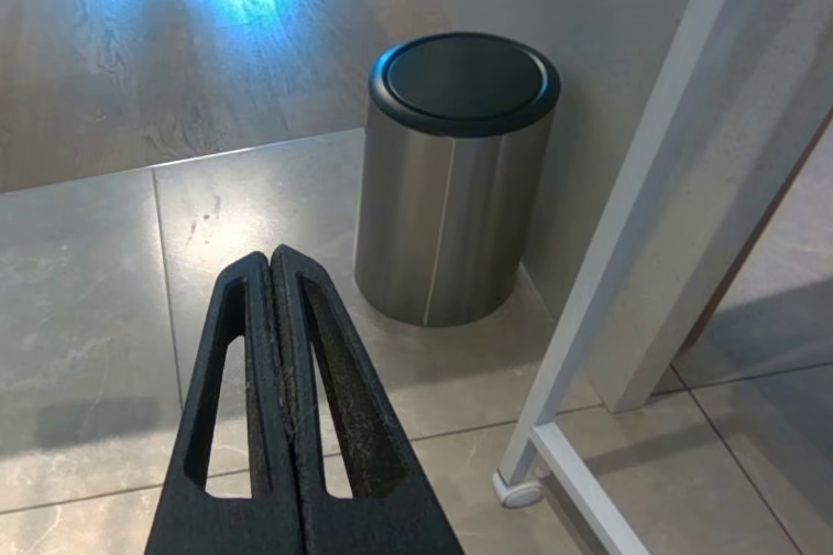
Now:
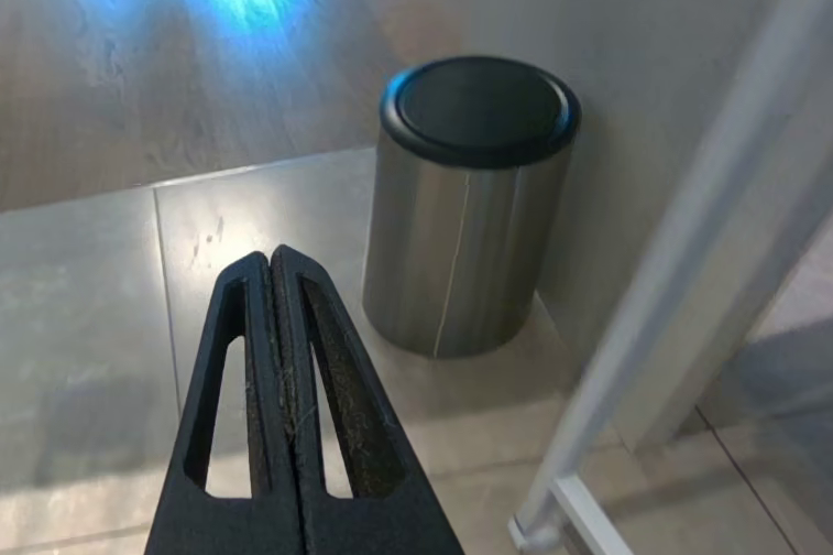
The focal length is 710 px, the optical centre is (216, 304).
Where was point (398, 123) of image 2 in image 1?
[387, 96]
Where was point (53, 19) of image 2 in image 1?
[53, 9]
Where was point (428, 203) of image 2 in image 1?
[415, 172]
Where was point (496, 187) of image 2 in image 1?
[481, 155]
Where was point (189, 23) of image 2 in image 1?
[187, 12]
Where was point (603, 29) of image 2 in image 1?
[581, 3]
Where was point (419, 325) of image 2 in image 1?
[409, 294]
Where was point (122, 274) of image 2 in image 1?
[122, 251]
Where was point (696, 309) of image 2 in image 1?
[668, 268]
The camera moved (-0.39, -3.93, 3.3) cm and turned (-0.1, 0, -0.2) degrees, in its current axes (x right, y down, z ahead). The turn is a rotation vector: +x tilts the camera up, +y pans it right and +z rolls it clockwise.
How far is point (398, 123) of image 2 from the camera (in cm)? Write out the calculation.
In image 1: (387, 96)
Lens distortion: small
Without the rotation = (387, 96) rotated by (0.1, 0, 0.2) degrees = (388, 95)
Disparity in y = 95 - 123 = -28 px
Pixels from centre = 95 - 304 = -209 px
Depth = (focal length * move down - pixels from centre * move ahead) / disparity = (710 * (-3.93) - (-209) * 3.3) / (-28) = (-2790.3 - (-689.7)) / (-28) = -2100.6 / (-28) = 75.0 cm
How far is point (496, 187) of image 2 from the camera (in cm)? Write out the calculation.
In image 1: (481, 155)
Lens distortion: small
Without the rotation = (481, 155) rotated by (0.1, 0, 0.2) degrees = (482, 155)
Disparity in y = 155 - 187 = -32 px
Pixels from centre = 155 - 304 = -149 px
Depth = (focal length * move down - pixels from centre * move ahead) / disparity = (710 * (-3.93) - (-149) * 3.3) / (-32) = (-2790.3 - (-491.7)) / (-32) = -2298.6 / (-32) = 71.8 cm
